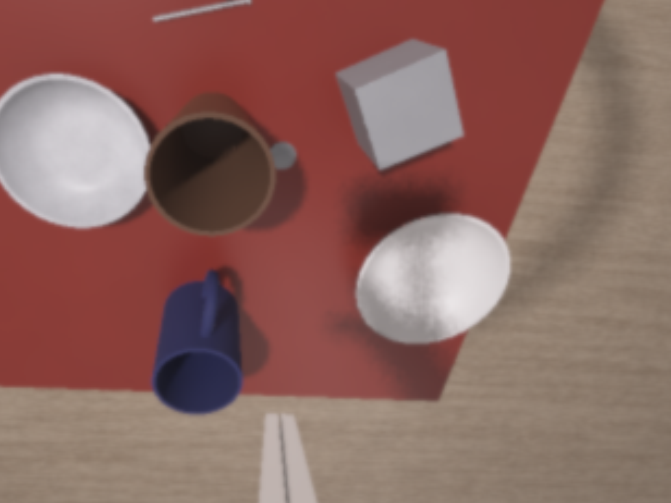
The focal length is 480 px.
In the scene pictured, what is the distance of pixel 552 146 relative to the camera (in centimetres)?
140.4

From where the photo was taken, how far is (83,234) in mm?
363

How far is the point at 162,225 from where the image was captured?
14.76 inches

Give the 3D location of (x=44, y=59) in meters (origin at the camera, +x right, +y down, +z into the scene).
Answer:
(-0.200, -0.132, 0.295)

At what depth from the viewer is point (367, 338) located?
0.48 meters

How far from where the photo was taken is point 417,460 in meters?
2.00

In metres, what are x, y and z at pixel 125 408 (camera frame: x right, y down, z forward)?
(-0.737, 0.548, 1.567)

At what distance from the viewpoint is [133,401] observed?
5.118ft

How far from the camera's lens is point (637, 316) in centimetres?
181.0

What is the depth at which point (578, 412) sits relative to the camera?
2024mm

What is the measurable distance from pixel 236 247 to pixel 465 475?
203.5cm
